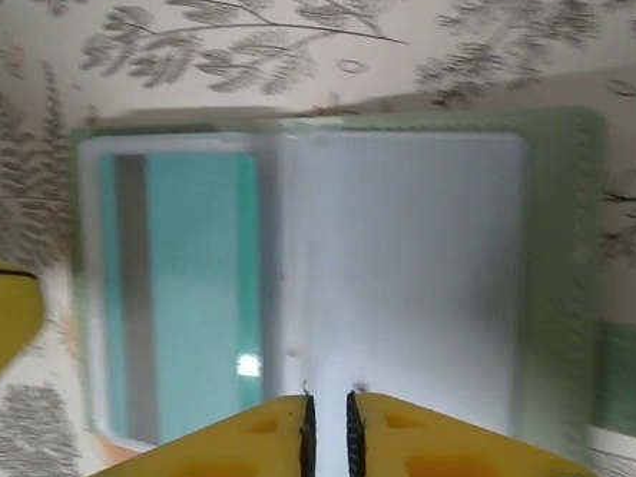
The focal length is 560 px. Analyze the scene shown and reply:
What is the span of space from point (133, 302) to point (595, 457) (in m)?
0.14

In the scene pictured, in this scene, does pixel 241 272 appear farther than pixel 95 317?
No

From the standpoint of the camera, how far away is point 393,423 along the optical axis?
0.268ft

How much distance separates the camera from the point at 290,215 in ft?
0.49

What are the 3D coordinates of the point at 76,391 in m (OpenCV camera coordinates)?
(-0.087, 0.055, 0.205)

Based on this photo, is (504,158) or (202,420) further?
(202,420)

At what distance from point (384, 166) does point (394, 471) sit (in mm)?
83

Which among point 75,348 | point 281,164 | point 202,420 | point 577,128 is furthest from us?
point 75,348

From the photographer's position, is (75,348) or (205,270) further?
(75,348)

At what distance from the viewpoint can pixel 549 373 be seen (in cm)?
12.5

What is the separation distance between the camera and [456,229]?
130mm

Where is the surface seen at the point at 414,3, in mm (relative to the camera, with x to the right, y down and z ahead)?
(23, -55, 128)

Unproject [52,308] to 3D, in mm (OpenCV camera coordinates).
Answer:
(-97, 25, 206)

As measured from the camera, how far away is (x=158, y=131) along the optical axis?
0.558 ft

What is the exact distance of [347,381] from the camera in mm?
149

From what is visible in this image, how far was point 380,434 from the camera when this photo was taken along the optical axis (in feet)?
0.25

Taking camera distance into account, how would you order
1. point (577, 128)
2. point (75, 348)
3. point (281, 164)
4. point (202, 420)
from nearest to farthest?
point (577, 128) < point (281, 164) < point (202, 420) < point (75, 348)

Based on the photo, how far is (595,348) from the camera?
120 mm

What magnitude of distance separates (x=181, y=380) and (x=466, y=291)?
0.10 metres

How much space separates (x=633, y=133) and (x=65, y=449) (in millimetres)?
213

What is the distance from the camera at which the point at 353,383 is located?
14.9 centimetres

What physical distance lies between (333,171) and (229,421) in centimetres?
7.8

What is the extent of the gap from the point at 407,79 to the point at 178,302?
9.6 cm
